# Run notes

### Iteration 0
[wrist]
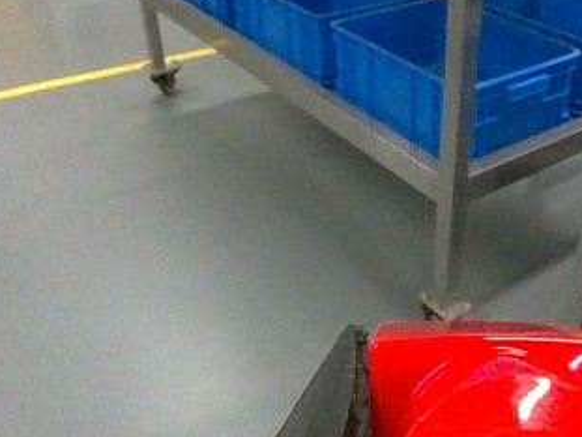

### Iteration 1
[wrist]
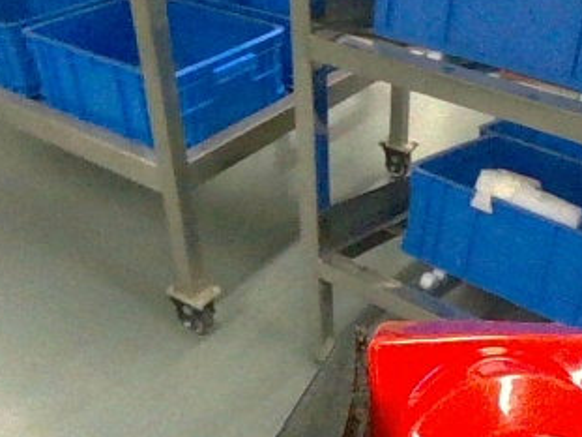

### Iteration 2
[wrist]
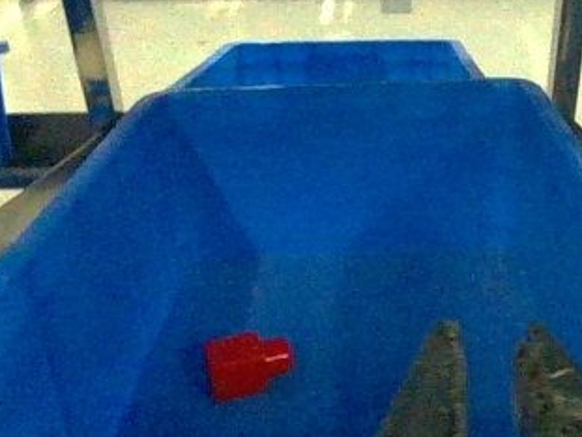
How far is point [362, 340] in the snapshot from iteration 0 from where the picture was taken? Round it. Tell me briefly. Estimated at 0.1m.
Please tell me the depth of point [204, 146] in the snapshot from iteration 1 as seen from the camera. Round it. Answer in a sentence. The depth is 1.5m.
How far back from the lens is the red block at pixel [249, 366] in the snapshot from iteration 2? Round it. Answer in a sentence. It's about 0.5m away.
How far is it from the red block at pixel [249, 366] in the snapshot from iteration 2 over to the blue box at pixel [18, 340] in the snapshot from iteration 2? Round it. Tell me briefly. Roughly 0.2m.
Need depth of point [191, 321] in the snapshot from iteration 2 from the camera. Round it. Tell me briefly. Maybe 0.6m.
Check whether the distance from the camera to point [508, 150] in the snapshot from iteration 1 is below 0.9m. No.
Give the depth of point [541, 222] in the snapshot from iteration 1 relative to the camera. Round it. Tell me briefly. Looks like 1.1m.
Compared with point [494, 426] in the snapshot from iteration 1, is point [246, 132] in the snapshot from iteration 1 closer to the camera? No.
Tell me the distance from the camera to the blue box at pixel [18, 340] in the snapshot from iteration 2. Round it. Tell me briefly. Around 0.4m.
